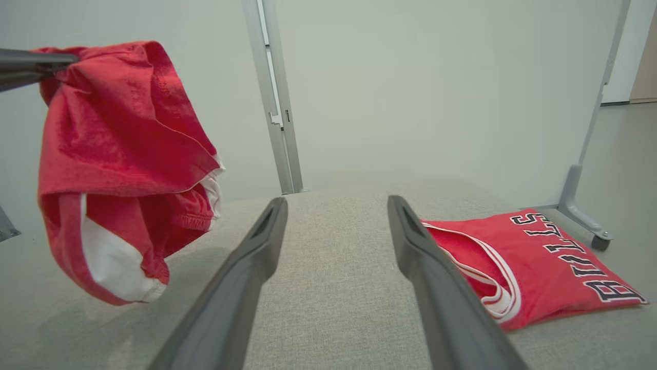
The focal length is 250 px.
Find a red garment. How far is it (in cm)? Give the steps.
Location: (131, 168)
Edges: (121, 44), (137, 300)
Apparent size = √((137 − 121)² + (300 − 44)²) = 256 px
True size ≈ 21.8 cm
Distance = focal length × true size / apparent size = 250 × 21.8 / 256 = 21.3 cm
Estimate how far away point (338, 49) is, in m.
0.699
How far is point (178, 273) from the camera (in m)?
0.330
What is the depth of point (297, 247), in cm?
35.7
